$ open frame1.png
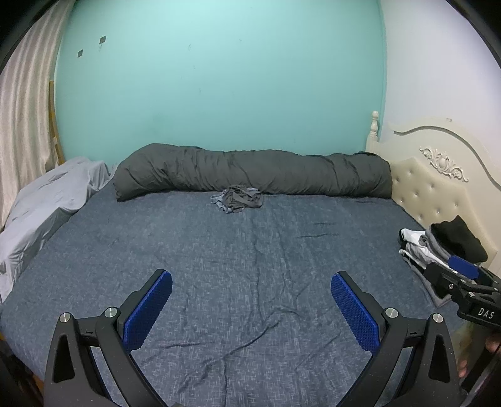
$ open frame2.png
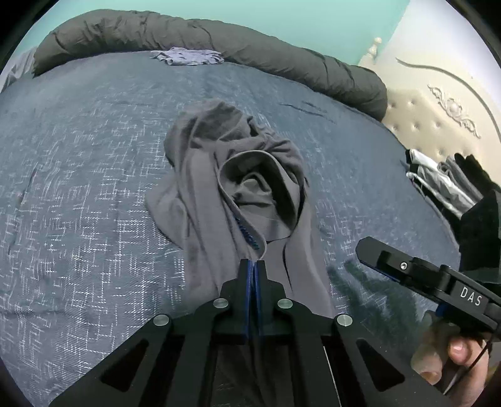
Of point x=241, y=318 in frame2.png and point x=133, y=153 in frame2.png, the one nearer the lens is point x=241, y=318 in frame2.png.
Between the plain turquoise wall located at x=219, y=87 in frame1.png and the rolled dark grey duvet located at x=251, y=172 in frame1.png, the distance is 61.6 centimeters.
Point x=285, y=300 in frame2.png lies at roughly 7.5 centimeters from the camera.
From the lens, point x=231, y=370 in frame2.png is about 8.9 centimeters away.
